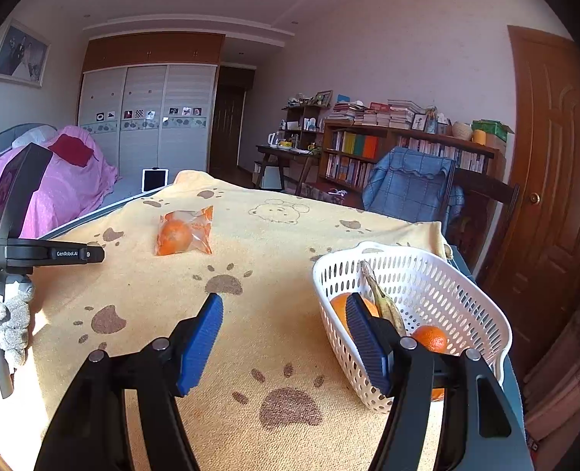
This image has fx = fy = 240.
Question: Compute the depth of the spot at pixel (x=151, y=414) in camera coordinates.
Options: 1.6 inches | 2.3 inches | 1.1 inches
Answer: 1.6 inches

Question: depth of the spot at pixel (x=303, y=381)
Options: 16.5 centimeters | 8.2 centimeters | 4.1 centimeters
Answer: 16.5 centimeters

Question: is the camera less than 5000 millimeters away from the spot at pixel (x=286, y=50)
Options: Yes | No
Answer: Yes

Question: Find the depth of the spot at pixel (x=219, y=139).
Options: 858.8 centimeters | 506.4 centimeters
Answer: 506.4 centimeters

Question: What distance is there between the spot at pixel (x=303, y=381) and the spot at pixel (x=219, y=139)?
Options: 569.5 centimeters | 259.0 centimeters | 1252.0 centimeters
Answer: 569.5 centimeters

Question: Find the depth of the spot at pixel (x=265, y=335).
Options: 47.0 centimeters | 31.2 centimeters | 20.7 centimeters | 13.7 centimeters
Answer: 20.7 centimeters

